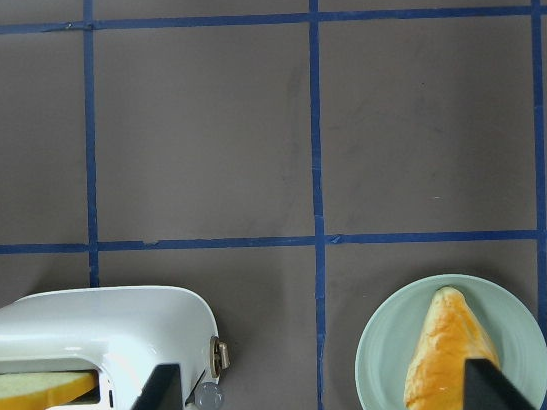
Operator: is point (501, 334) nearer to camera compared to point (50, 356)
(A) No
(B) Yes
Robot: (A) No
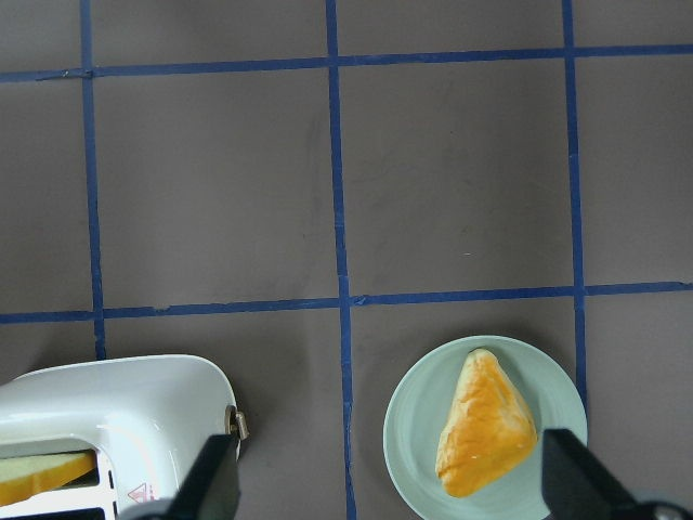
Operator: is point (157, 372) nearer to camera compared to point (363, 502)
(A) No
(B) Yes
Robot: (B) Yes
